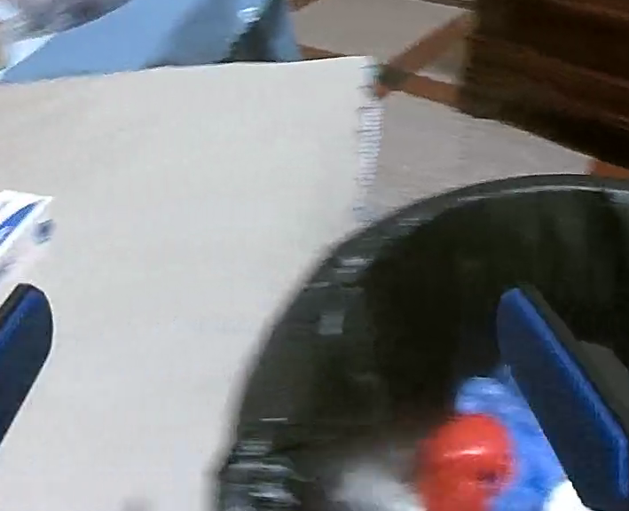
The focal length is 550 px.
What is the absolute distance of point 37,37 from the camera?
2.401 feet

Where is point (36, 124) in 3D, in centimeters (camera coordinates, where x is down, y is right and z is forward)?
(-12.9, -29.5, 51.1)

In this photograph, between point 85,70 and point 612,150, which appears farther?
point 612,150

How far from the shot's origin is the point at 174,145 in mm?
458

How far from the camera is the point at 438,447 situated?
29.2 centimetres

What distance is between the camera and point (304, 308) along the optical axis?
10.73 inches

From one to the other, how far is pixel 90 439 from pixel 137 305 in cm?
9.6

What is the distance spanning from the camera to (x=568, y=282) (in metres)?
0.329

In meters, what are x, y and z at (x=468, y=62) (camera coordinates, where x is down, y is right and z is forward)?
(-0.467, 0.394, 1.260)

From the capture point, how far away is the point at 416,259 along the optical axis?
0.315 m

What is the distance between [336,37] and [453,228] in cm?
165.6

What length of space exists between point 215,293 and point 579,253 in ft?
0.763

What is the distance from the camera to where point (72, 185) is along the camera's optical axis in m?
0.426

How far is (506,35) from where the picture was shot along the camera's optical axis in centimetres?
113.9

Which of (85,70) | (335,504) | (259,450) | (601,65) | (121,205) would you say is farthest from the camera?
(601,65)

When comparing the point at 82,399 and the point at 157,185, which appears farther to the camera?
the point at 157,185

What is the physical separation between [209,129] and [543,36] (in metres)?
0.935

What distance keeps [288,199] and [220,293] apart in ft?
0.316

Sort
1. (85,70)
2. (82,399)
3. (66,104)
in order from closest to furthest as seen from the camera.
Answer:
(82,399) → (66,104) → (85,70)

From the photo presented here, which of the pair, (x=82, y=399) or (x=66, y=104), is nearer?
(x=82, y=399)

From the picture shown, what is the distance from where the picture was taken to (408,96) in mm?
1447

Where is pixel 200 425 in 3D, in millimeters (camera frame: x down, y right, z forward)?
(89, -56, 266)
